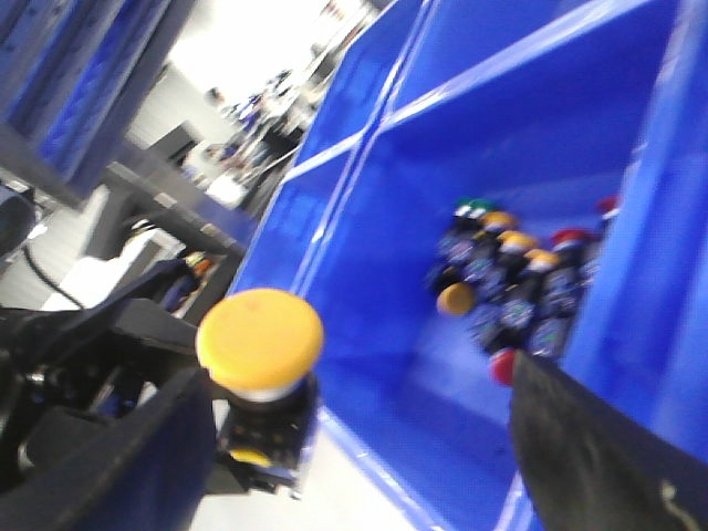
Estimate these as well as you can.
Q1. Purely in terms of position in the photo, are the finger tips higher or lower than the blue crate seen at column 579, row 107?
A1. The finger tips are lower in the photo.

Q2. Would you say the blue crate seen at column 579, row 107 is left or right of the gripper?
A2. Hmm, right.

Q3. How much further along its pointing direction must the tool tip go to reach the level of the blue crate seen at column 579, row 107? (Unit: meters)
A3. Close to 0.349 m.

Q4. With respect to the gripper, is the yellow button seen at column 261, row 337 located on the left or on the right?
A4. Hmm, left.

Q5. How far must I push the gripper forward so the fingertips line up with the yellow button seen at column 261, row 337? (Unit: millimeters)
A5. 49 mm along the approach axis.

